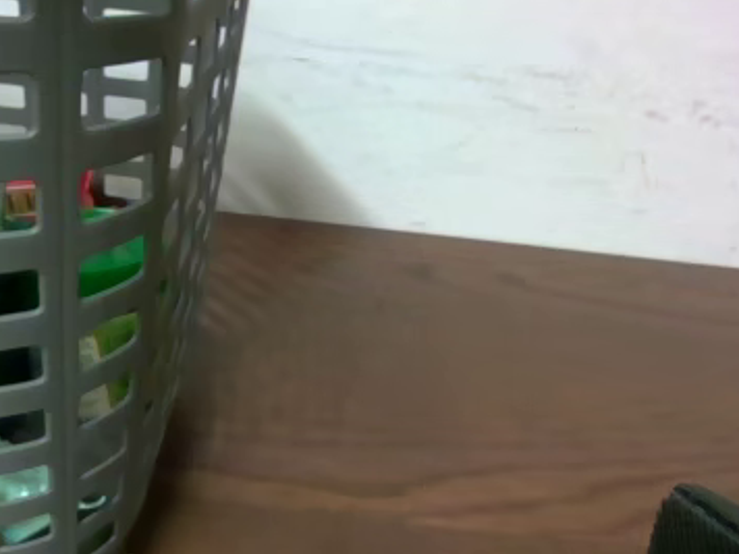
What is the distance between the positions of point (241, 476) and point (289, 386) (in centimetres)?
8.0

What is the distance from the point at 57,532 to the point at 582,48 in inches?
20.83

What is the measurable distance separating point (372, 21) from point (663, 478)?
390 millimetres

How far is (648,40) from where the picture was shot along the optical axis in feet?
1.879

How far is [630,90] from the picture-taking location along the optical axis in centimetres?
59.0

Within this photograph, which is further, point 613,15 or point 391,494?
point 613,15

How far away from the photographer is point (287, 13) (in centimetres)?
54.3

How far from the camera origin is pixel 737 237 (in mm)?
663

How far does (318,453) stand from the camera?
35.7 centimetres

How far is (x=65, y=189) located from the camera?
0.140 meters

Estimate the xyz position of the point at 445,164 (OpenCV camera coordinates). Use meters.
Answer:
(0.065, -0.098, 0.612)

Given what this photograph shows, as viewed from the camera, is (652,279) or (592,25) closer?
(592,25)

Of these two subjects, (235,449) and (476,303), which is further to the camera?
(476,303)

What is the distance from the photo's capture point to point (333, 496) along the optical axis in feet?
1.082

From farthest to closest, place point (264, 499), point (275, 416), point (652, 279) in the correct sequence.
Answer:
1. point (652, 279)
2. point (275, 416)
3. point (264, 499)

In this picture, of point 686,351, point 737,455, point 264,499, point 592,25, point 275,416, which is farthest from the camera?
point 592,25

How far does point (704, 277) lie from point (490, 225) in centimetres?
19.6

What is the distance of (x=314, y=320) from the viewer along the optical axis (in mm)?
476

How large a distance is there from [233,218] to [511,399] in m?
0.307

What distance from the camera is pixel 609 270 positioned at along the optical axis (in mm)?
625

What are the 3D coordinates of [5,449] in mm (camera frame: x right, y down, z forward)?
(-100, 47, 172)

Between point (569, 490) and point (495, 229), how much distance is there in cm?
32.0

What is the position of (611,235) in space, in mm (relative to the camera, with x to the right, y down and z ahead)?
(220, -37, 655)
